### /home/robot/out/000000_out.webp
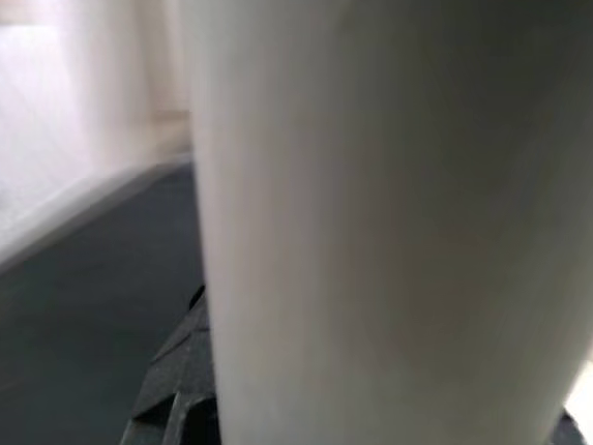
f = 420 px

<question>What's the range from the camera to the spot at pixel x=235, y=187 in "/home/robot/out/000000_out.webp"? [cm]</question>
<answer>I'd estimate 6 centimetres.</answer>
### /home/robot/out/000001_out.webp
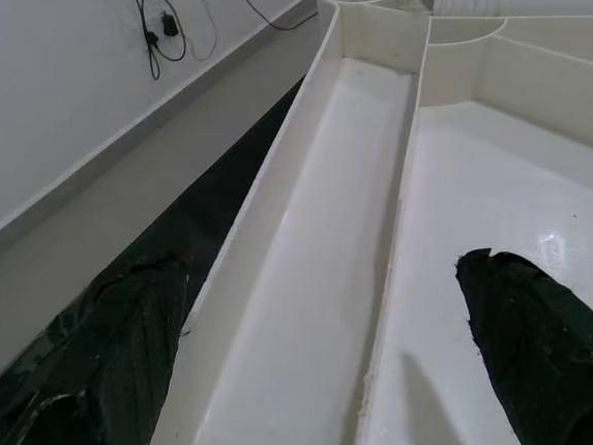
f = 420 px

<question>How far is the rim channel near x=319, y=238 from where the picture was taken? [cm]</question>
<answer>Maybe 20 centimetres.</answer>
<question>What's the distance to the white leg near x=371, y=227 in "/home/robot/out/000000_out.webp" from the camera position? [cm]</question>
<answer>I'd say 5 centimetres.</answer>
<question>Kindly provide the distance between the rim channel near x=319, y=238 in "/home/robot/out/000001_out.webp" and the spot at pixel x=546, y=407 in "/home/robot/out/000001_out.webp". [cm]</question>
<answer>Around 13 centimetres, point to point.</answer>
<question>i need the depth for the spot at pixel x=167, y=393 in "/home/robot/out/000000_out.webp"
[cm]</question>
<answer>7 centimetres from the camera.</answer>
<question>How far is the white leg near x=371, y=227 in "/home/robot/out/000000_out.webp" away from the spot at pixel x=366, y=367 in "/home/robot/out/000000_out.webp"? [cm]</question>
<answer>roughly 2 centimetres</answer>
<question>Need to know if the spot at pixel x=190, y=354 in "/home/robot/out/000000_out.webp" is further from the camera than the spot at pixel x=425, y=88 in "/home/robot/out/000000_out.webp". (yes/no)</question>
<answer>Yes</answer>
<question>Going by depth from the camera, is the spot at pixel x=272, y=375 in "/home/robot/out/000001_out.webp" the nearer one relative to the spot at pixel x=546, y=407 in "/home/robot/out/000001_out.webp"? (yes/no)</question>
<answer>No</answer>
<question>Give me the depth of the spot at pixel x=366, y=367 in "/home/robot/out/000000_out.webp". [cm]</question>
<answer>Depth: 6 centimetres.</answer>
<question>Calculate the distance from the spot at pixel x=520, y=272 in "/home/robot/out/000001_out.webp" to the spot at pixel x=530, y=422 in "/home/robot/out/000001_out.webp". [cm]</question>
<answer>3 centimetres</answer>
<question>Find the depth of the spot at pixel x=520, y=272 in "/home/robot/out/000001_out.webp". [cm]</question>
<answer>Around 8 centimetres.</answer>
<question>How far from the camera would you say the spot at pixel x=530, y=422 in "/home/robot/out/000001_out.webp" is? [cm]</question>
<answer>7 centimetres from the camera.</answer>
